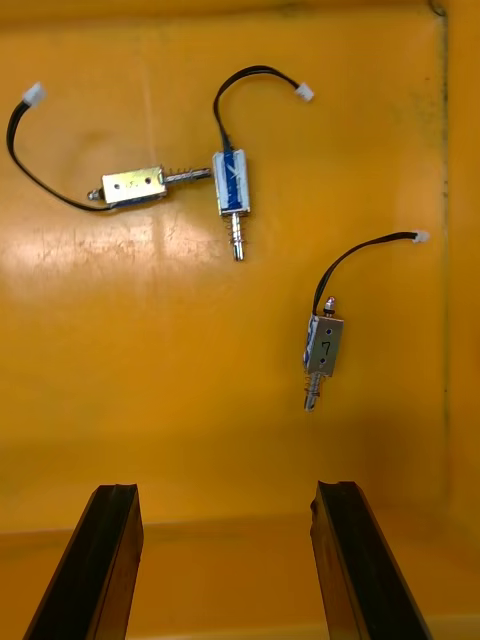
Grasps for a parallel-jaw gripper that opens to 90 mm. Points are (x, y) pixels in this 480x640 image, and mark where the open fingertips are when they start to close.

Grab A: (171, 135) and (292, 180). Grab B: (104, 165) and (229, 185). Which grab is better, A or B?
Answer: A

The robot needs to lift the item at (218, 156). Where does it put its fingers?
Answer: [[178, 135], [276, 228]]

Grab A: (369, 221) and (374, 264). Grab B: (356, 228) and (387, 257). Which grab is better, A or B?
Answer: A

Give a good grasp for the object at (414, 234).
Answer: [[384, 212], [390, 264]]

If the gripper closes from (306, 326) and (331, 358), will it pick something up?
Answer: No

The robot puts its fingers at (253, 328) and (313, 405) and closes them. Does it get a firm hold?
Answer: No

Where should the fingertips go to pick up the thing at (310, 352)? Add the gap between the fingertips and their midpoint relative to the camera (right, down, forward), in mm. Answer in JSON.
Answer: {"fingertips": [[279, 355], [347, 366]], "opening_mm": 37, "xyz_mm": [44, 27, 207]}

